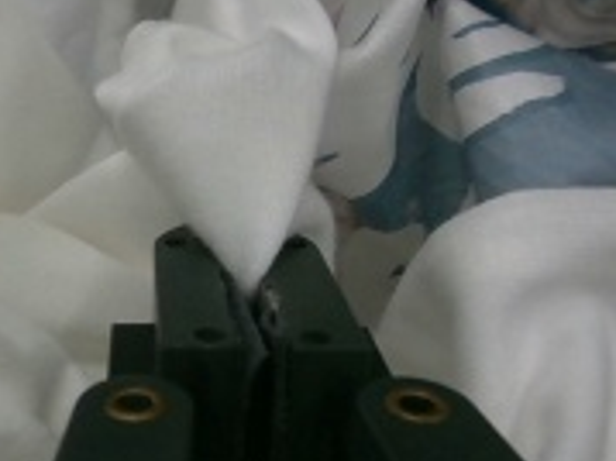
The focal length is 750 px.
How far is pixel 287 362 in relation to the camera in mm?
80

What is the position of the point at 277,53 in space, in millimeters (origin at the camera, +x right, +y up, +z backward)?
(-4, 23, -96)

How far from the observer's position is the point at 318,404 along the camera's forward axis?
0.079m

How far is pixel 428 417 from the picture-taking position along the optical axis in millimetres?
73

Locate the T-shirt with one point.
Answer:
(221,132)

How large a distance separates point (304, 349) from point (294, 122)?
0.107 feet

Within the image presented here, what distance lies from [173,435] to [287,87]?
1.94 inches

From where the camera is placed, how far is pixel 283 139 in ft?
0.321

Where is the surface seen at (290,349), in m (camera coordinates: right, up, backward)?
(-0.002, -0.012, -0.080)

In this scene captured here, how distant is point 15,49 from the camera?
0.126m

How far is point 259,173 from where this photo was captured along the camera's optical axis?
0.321ft

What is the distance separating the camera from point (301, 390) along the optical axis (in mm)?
79

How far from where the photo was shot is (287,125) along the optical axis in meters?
0.098

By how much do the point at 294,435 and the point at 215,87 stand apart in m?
0.045
